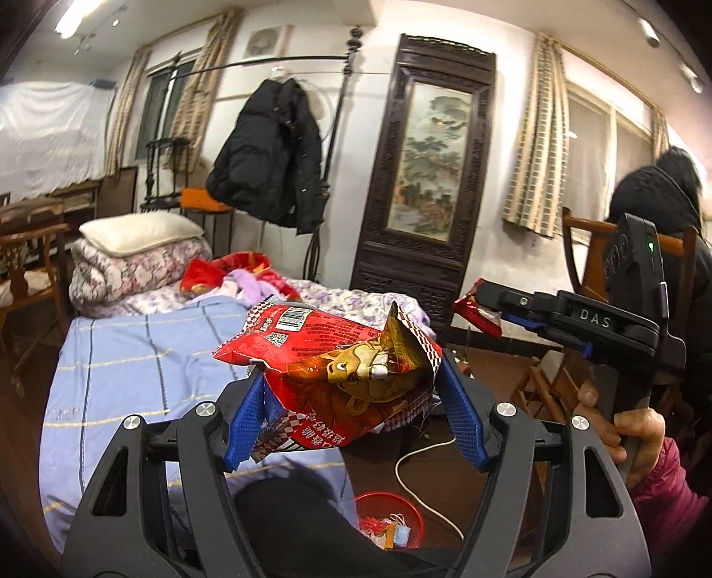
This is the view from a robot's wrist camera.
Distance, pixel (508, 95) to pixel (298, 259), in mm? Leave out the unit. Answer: 1805
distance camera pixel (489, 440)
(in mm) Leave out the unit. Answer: 61
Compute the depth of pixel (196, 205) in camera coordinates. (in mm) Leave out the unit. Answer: 1485
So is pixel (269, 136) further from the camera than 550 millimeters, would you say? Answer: yep
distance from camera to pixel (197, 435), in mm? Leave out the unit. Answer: 57
